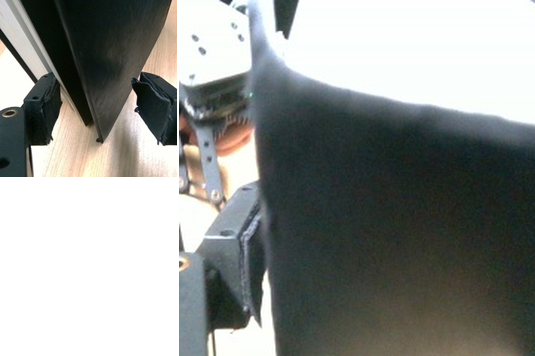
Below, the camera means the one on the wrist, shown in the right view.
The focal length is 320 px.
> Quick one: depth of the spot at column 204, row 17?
In this image, the depth of the spot at column 204, row 17 is roughly 5.9 inches.
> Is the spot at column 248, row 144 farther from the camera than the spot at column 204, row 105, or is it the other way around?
From the camera's viewpoint, the farther of the spot at column 248, row 144 and the spot at column 204, row 105 is the spot at column 248, row 144.
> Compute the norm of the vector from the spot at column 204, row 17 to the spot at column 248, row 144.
The direct distance between the spot at column 204, row 17 and the spot at column 248, row 144 works out to 4.0 inches.
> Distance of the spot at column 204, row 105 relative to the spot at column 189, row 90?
The direct distance between the spot at column 189, row 90 and the spot at column 204, row 105 works out to 1.3 inches.
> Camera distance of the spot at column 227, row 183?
In camera coordinates, the spot at column 227, row 183 has a depth of 8.8 inches.
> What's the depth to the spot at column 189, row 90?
The distance between the lens and the spot at column 189, row 90 is 6.0 inches.
